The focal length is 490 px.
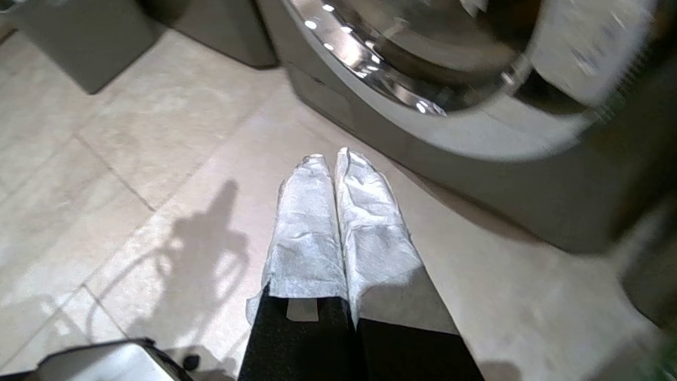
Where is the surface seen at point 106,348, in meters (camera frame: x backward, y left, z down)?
(-0.621, 0.306, 0.209)

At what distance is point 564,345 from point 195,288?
63.6 centimetres

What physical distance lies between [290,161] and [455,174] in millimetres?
339

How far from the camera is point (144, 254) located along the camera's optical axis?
37.74 inches

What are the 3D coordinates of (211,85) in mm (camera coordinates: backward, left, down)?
(-1129, 298, -248)

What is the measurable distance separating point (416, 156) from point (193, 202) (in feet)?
1.511

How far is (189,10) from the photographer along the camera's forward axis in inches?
42.01

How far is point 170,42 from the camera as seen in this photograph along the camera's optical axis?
1213 millimetres

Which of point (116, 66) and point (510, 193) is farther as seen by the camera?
point (116, 66)

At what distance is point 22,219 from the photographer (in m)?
1.039

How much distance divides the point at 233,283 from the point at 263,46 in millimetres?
512

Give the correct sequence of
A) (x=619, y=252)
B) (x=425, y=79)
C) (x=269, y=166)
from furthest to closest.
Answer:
(x=269, y=166) → (x=619, y=252) → (x=425, y=79)

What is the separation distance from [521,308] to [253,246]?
0.481 metres

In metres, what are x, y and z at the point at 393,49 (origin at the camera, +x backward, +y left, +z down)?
(-0.689, -0.076, -0.197)

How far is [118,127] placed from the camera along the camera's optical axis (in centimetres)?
111.3

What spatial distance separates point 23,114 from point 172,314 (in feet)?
2.327

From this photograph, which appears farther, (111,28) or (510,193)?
(111,28)

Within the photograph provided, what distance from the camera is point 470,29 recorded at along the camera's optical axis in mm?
567

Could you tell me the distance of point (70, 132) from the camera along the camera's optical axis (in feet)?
3.704

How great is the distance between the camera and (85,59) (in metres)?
1.111

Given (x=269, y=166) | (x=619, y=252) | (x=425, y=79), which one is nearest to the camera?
(x=425, y=79)

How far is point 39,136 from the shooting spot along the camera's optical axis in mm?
1135

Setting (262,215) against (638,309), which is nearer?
(638,309)
